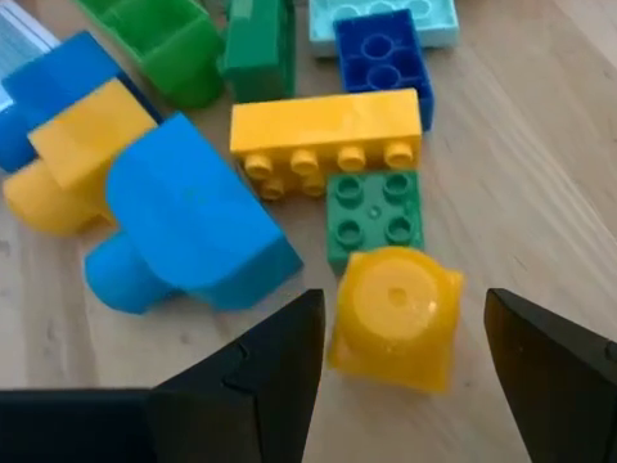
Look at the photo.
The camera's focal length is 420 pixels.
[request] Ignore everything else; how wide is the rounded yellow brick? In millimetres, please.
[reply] 30
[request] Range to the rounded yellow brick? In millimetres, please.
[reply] 93
